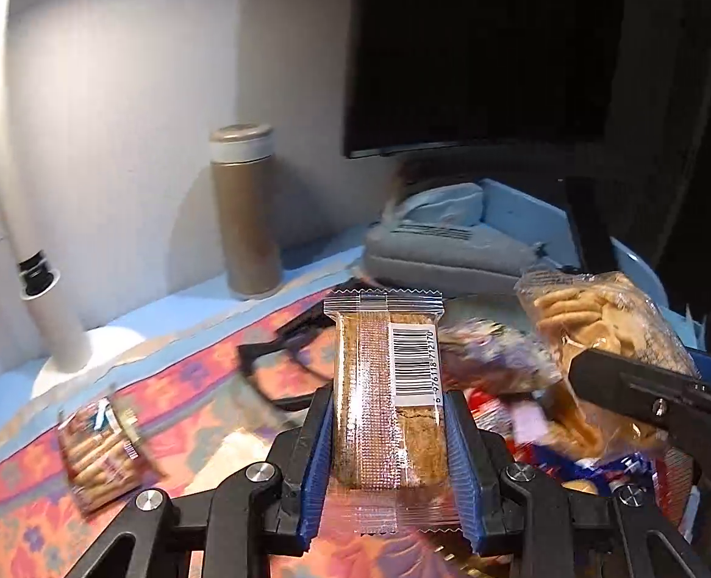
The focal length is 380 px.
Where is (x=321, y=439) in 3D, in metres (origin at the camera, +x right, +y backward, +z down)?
(-0.009, -0.093, 0.039)

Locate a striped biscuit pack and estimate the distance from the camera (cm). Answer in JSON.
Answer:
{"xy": [102, 446], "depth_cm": 22.4}

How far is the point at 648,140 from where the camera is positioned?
4.199ft

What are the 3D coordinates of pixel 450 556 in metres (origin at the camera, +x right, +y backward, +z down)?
(0.062, -0.205, 0.183)

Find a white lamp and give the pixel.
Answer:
(44, 299)

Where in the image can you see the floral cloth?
[14,513]

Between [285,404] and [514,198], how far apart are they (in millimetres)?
523

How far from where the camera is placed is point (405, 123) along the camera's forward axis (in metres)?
0.422

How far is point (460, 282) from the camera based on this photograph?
1.414 feet

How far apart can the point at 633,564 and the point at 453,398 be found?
0.241 feet

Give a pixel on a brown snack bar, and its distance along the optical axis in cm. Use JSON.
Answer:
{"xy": [380, 397], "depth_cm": 11.1}

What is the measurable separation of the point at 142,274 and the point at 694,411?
497 mm

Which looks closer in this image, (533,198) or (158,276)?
(158,276)

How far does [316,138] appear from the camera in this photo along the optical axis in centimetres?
47.9

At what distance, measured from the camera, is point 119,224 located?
36.3 centimetres

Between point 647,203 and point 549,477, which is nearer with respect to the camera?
point 549,477

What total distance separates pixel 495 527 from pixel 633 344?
90 mm

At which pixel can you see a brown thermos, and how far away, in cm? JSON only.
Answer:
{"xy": [246, 213], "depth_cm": 38.6}

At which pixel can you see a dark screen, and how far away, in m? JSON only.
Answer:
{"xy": [476, 11], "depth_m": 0.378}

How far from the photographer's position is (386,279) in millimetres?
456

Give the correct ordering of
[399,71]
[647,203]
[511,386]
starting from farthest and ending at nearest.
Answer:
[647,203] > [399,71] > [511,386]

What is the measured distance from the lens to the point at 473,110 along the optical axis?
1.584 ft

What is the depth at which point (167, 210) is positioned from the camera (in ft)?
1.301
